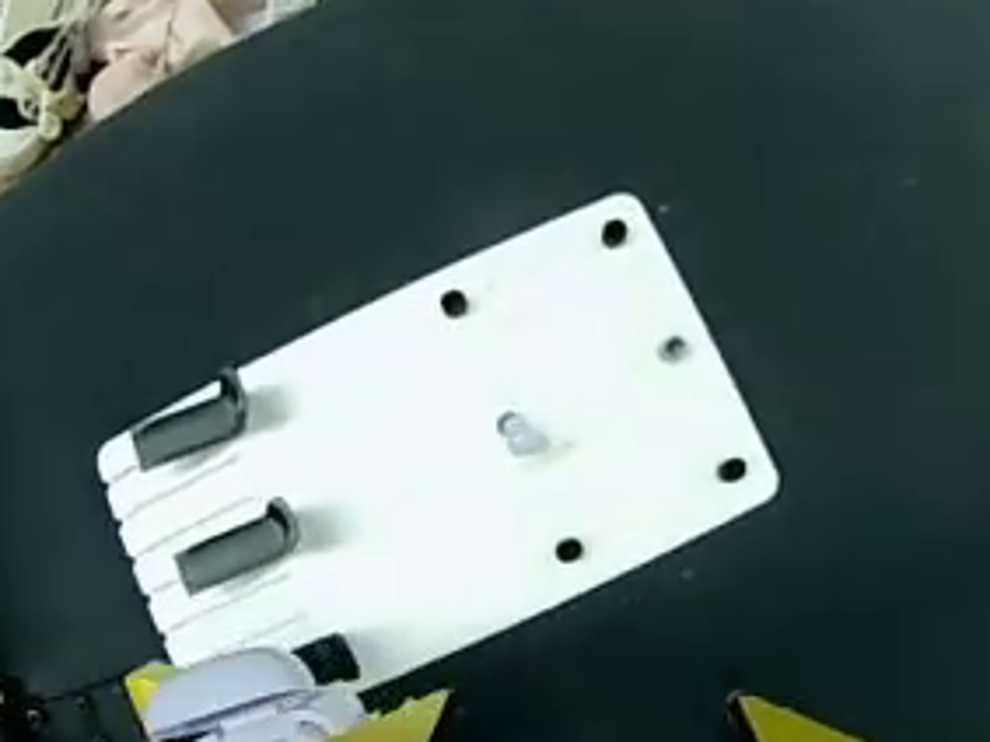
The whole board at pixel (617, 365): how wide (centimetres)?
16

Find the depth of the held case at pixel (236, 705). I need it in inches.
6

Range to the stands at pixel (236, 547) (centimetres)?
29

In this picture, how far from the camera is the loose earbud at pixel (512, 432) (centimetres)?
30

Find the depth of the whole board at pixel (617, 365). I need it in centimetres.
33

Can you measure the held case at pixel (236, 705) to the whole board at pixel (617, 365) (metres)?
0.22

